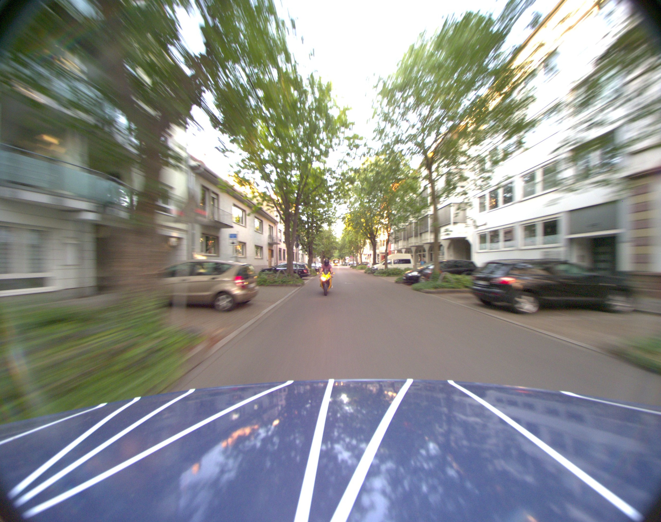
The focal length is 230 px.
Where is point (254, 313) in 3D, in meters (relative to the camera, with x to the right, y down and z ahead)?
(-2.54, 1.63, 7.66)

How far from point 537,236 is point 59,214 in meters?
22.1

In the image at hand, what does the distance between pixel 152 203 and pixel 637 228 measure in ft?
47.5

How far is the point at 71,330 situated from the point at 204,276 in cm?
494

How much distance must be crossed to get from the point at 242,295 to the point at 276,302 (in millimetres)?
2565

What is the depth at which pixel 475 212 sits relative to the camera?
18181mm

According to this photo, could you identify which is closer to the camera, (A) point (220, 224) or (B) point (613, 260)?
(B) point (613, 260)

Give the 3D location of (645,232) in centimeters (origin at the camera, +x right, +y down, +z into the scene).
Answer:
(1108, -110, 820)

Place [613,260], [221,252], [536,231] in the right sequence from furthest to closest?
[221,252]
[536,231]
[613,260]

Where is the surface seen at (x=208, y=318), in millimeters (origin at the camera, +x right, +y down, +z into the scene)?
(-3664, 1621, 6894)

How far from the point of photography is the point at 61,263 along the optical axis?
747 cm

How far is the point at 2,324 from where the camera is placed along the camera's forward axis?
310 cm

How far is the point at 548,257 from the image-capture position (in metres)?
12.0

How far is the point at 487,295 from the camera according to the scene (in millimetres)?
7051

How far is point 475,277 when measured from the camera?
7.70 meters

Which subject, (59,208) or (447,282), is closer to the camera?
(59,208)

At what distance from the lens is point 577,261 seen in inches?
434

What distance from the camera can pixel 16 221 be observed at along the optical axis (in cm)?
642

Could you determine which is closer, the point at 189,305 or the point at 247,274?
the point at 189,305

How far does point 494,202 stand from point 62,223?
77.1 feet

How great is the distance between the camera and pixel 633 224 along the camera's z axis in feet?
27.9

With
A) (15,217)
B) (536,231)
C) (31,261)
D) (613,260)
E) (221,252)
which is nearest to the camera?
(15,217)

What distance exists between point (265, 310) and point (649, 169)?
14201 millimetres
